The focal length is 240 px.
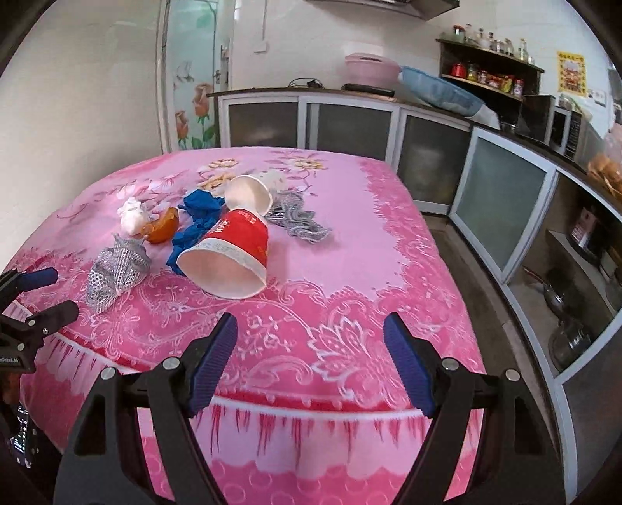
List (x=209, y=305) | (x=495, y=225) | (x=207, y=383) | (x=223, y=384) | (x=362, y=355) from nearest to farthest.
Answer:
1. (x=207, y=383)
2. (x=223, y=384)
3. (x=362, y=355)
4. (x=209, y=305)
5. (x=495, y=225)

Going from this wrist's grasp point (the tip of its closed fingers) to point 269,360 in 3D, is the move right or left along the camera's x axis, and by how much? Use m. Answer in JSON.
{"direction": "left", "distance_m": 0.033}

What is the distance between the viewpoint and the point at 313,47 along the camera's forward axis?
118.7 cm

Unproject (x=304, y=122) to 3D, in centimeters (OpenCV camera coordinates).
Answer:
(-3.0, -63.8, 105.4)

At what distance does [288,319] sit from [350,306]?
59 mm

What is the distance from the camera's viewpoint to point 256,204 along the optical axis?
12.84 inches

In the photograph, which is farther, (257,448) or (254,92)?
(254,92)

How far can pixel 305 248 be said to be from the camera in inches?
11.29

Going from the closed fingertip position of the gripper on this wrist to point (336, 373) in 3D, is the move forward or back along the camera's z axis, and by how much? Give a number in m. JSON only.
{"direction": "forward", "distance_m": 0.033}

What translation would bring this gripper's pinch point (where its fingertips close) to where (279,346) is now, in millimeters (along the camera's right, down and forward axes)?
(-26, 39, 51)

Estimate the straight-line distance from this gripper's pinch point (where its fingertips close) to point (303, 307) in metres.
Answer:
0.087

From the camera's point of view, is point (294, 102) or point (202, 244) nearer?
point (202, 244)

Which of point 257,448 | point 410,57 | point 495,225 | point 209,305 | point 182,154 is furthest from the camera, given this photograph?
point 410,57

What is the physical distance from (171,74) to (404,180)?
2.036 m

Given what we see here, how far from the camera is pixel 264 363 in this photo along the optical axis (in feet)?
0.542

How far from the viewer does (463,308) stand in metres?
0.229

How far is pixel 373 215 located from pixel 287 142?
0.953 meters

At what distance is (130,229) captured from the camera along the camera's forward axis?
261mm

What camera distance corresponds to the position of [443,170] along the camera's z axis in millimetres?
1189

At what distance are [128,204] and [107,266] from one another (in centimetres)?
13.7

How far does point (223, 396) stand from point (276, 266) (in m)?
0.148

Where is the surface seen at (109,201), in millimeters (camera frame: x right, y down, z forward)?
(-425, -107, 363)

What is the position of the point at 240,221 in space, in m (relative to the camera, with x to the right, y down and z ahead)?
(-0.070, -0.031, 0.229)

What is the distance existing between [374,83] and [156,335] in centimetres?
150.4

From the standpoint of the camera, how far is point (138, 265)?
198mm

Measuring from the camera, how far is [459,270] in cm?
108.9

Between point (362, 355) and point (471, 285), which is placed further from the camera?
point (471, 285)
